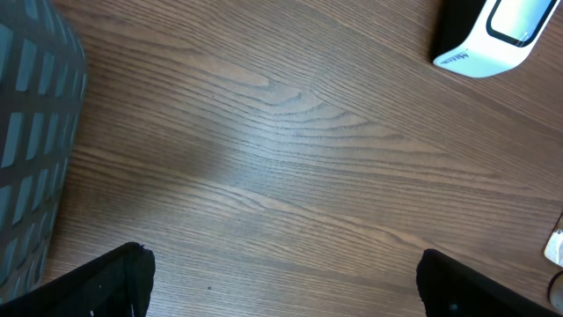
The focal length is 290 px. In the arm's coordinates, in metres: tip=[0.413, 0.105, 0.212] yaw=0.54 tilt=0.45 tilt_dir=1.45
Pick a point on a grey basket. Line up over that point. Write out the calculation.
Grey basket: at (41, 51)
Going straight down, the gripper lands at: (222, 169)
Offset right in the image ≈ -0.103 m
Offset up in the image ≈ 0.083 m
Image right, in the arm's axes = (cos(yaw), sin(yaw)) = (cos(0.54), sin(0.54)) = (0.858, 0.514)
Image up, in the arm's axes = (-sin(yaw), cos(yaw)) = (-0.514, 0.858)
Move = offset right × image right + offset up × image up = -0.103 × (0.858, 0.514) + 0.083 × (-0.514, 0.858) = (-0.131, 0.018) m
Target = tip + move = (0.413, 0.105) + (-0.131, 0.018) = (0.282, 0.123) m
Length of the move = √((-0.131)² + 0.018²) = 0.132 m
Lined up already (within 0.02 m)? 0.132 ≥ 0.02, so no
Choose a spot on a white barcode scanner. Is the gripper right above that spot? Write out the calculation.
White barcode scanner: at (491, 30)
Going straight down, the gripper lands at: (222, 169)
Offset right in the image ≈ 0.275 m
Offset up in the image ≈ 0.151 m
Image right, in the arm's axes = (cos(yaw), sin(yaw)) = (cos(0.54), sin(0.54)) = (0.858, 0.514)
Image up, in the arm's axes = (-sin(yaw), cos(yaw)) = (-0.514, 0.858)
Move = offset right × image right + offset up × image up = 0.275 × (0.858, 0.514) + 0.151 × (-0.514, 0.858) = (0.158, 0.271) m
Target = tip + move = (0.413, 0.105) + (0.158, 0.271) = (0.571, 0.376) m
Length of the move = √(0.158² + 0.271²) = 0.314 m
Lined up (within 0.02 m)? 0.314 ≥ 0.02, so no
